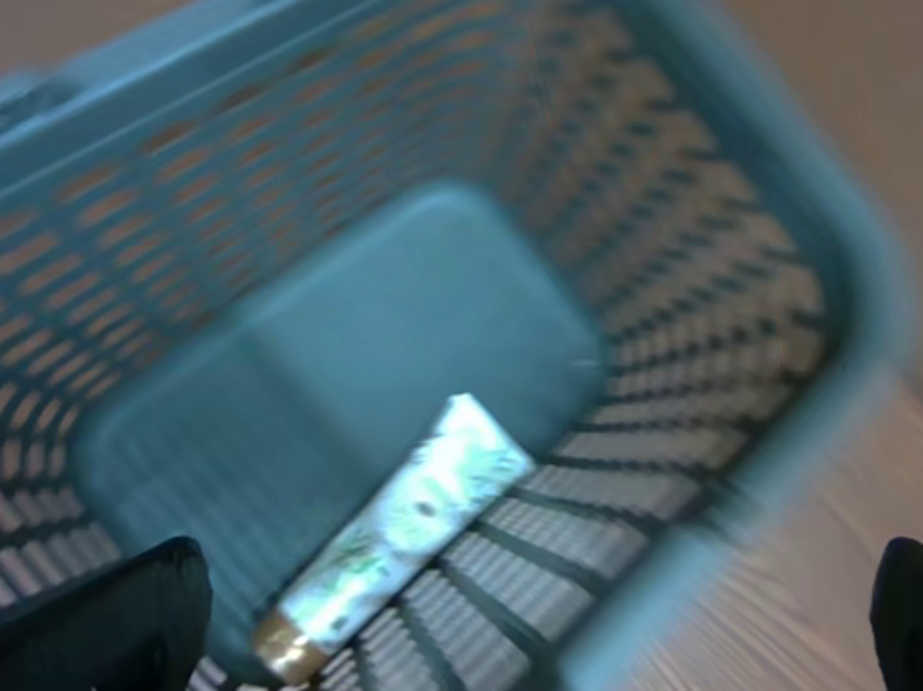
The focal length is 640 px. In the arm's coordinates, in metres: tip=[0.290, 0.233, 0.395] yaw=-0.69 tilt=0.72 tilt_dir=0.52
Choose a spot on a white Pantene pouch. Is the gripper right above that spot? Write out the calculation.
White Pantene pouch: at (459, 471)
Going straight down, the gripper lands at: (364, 502)
Error right in the image ≈ 0.063 m
Error up in the image ≈ 0.022 m
Image right, in the arm's axes = (cos(yaw), sin(yaw)) = (cos(-0.69), sin(-0.69)) = (0.771, -0.637)
Image up, in the arm's axes = (-sin(yaw), cos(yaw)) = (0.637, 0.771)
Move = error right × image right + error up × image up = 0.063 × (0.771, -0.637) + 0.022 × (0.637, 0.771) = (0.063, -0.023) m
New position = tip + move = (0.290, 0.233) + (0.063, -0.023) = (0.353, 0.210) m
Length of the move = √(0.063² + (-0.023)²) = 0.067 m
Lined up (within 0.02 m)? 0.067 ≥ 0.02, so no
